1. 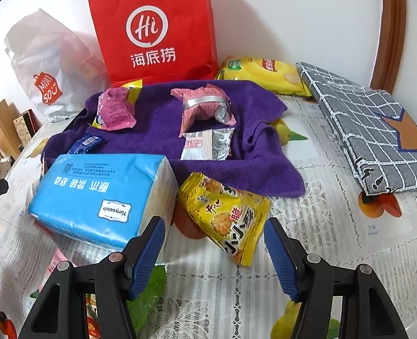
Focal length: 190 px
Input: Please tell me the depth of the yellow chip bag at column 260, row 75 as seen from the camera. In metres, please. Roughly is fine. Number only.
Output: 0.32
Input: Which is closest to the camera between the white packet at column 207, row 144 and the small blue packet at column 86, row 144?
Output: white packet
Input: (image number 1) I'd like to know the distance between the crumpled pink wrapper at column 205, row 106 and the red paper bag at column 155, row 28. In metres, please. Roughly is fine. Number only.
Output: 0.19
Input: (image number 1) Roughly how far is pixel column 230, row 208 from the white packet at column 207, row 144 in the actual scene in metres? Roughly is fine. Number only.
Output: 0.10
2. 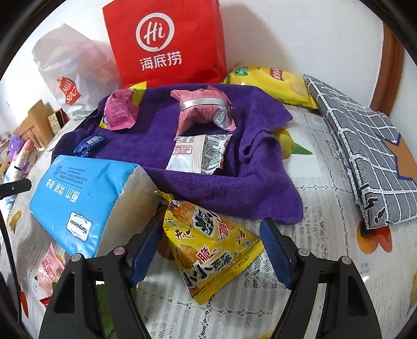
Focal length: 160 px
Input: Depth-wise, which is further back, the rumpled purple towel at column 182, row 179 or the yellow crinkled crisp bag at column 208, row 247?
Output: rumpled purple towel
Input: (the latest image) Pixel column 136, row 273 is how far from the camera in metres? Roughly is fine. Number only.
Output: 0.06
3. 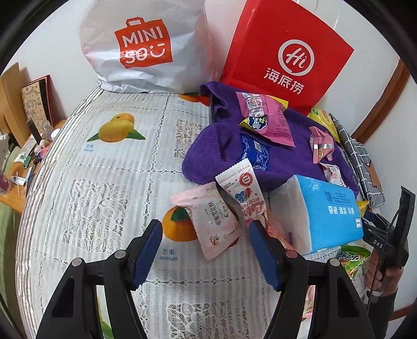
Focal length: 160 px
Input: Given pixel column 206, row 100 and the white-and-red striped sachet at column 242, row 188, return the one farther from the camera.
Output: pixel column 206, row 100
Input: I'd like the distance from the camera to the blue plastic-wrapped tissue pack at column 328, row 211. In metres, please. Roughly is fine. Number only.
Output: 0.13
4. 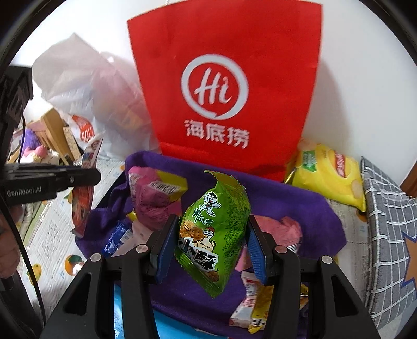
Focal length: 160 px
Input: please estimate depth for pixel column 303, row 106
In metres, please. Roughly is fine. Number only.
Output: 0.14
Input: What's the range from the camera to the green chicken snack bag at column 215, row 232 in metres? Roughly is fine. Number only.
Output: 0.09
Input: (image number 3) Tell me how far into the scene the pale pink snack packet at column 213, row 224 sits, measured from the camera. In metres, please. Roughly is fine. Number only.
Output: 0.15
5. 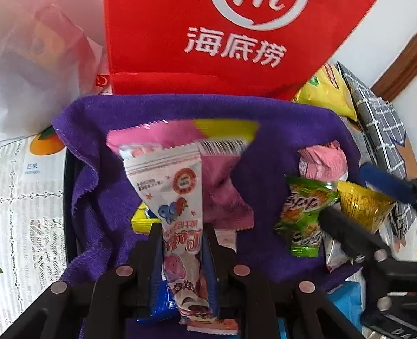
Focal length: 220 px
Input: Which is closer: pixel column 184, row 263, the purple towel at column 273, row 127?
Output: pixel column 184, row 263
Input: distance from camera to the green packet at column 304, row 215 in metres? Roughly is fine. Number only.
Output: 0.18
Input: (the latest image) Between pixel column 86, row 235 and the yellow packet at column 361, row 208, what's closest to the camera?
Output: pixel column 86, row 235
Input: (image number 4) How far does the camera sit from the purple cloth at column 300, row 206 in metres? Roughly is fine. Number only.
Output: 0.21
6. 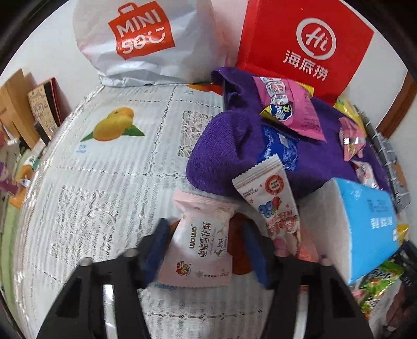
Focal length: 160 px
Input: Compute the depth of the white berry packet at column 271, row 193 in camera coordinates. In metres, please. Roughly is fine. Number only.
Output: 0.10
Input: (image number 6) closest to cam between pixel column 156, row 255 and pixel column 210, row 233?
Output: pixel column 156, row 255
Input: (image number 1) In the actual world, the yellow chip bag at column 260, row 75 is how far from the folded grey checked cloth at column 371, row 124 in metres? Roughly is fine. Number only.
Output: 0.23
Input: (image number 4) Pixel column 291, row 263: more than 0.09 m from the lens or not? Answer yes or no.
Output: no
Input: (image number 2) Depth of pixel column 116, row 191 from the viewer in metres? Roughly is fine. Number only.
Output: 0.09
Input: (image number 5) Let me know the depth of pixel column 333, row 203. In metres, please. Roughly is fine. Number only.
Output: 0.16
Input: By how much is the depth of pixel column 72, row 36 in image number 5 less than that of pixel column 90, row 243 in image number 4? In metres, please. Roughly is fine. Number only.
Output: 0.03
